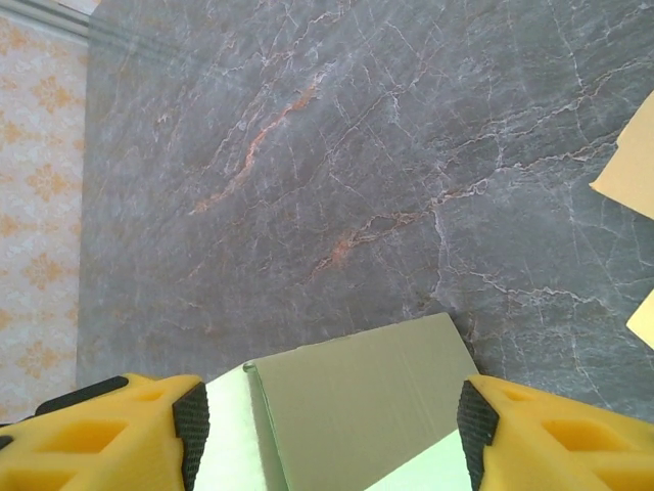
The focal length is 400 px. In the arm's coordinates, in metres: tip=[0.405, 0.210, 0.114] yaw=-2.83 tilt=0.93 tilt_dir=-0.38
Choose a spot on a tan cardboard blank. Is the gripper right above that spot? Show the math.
Tan cardboard blank: pixel (362, 401)
Going straight down, the gripper lands at: (503, 343)
Error right in the image ≈ -0.013 m
Error up in the image ≈ -0.011 m
Image right, in the arm's axes = (cos(yaw), sin(yaw)) = (cos(-2.83), sin(-2.83)) = (-0.952, -0.307)
Image up, in the arm's axes = (-sin(yaw), cos(yaw)) = (0.307, -0.952)
Move = error right × image right + error up × image up = -0.013 × (-0.952, -0.307) + (-0.011) × (0.307, -0.952) = (0.009, 0.014) m
New position = tip + move = (0.405, 0.210) + (0.009, 0.014) = (0.414, 0.224) m
Length of the move = √(0.009² + 0.014²) = 0.017 m
Lined up (within 0.02 m)? 0.017 < 0.02, so yes
